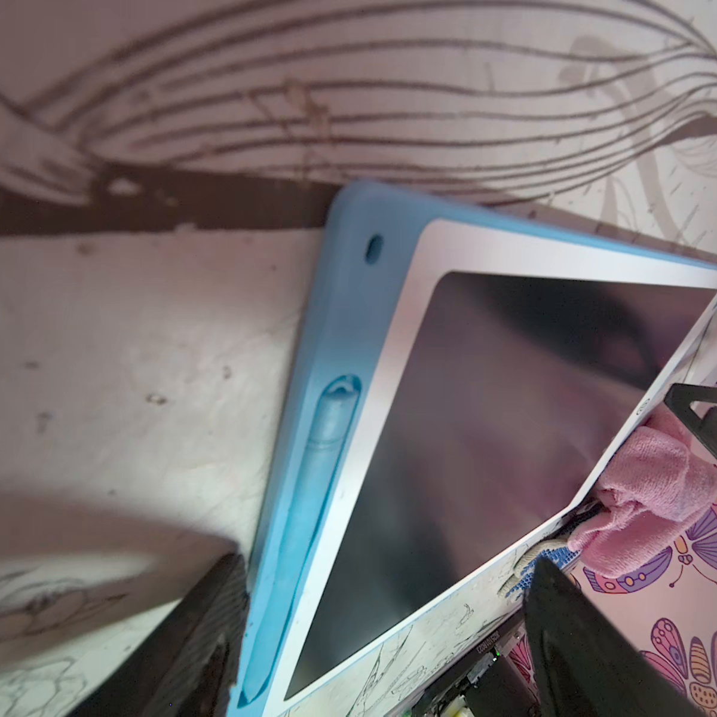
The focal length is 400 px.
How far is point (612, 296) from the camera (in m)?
0.133
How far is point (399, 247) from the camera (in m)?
0.067
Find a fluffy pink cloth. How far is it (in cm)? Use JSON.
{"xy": [659, 486], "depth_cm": 30.7}
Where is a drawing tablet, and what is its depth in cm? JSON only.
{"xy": [492, 345], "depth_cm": 10.3}
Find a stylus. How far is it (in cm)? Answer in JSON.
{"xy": [341, 394], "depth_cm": 7.8}
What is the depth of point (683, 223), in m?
0.145
